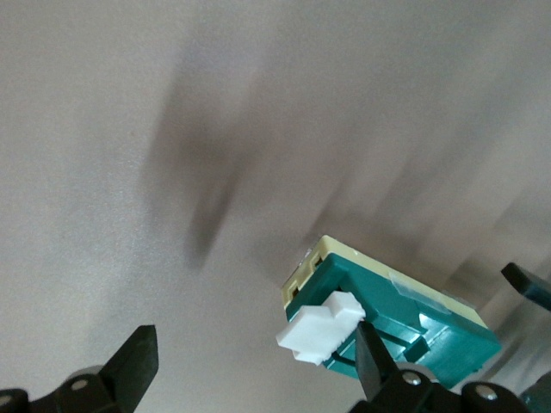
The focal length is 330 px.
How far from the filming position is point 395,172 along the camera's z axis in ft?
0.538

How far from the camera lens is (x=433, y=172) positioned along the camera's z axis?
0.166 metres

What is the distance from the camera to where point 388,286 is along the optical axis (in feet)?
0.546

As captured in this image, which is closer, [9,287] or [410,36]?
[410,36]

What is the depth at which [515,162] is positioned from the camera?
0.168 m

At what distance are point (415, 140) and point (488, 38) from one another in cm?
5.0

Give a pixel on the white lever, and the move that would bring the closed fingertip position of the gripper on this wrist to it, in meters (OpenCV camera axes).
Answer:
(321, 331), offset (0.030, -0.006, -0.020)

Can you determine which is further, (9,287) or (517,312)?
(517,312)

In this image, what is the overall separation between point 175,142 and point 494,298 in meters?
0.211

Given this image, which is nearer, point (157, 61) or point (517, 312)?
point (157, 61)

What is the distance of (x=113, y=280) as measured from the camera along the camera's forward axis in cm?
17.6

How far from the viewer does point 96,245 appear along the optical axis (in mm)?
166

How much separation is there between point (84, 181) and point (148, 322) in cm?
8.8

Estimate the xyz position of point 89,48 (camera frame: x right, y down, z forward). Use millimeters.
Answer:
(-73, -62, 129)

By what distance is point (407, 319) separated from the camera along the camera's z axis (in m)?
0.149

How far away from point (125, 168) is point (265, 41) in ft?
0.271

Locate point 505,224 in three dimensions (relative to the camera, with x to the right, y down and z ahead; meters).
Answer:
(0.127, 0.009, 0.184)

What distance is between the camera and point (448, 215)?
178mm
